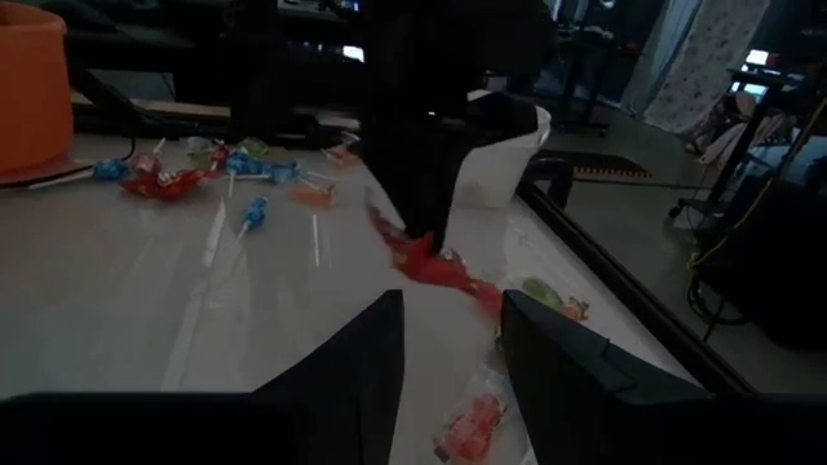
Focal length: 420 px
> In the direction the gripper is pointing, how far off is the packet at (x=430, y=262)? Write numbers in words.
thirteen centimetres
